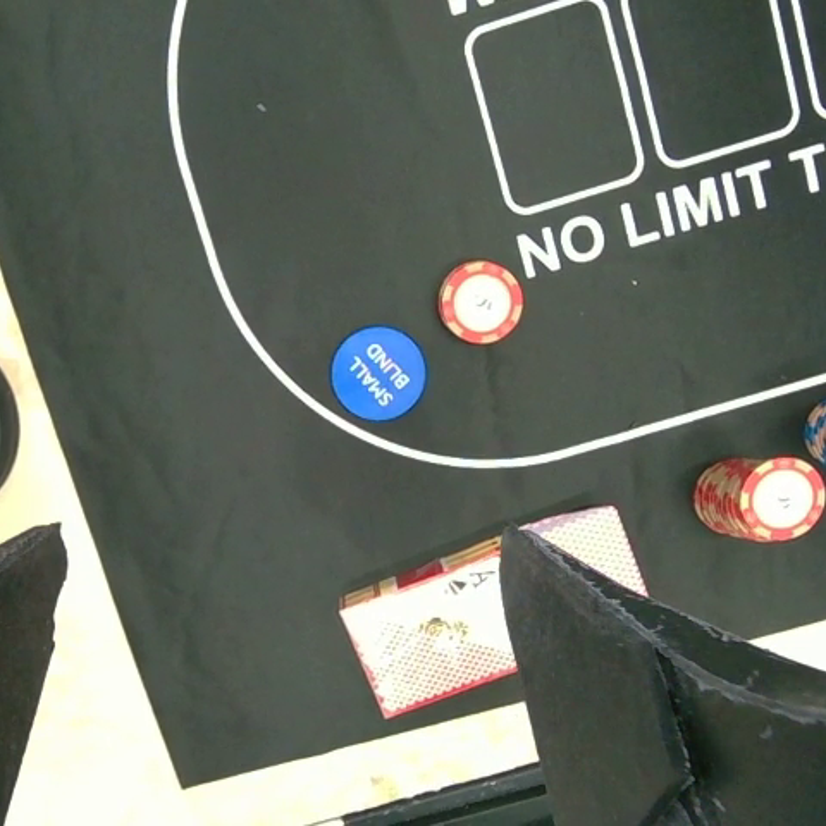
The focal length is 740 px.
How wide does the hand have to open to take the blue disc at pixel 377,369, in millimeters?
49
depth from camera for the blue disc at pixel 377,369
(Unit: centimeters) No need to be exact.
38
